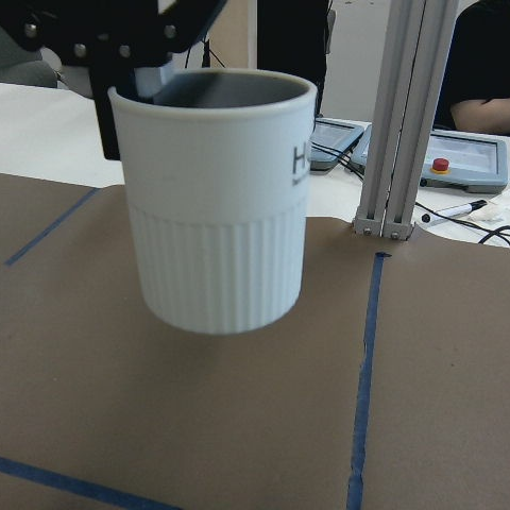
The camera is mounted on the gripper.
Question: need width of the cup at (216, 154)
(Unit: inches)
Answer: roughly 3.1 in

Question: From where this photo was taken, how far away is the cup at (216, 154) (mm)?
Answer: Close to 185 mm.

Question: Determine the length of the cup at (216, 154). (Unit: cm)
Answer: It comes to about 12.6 cm.

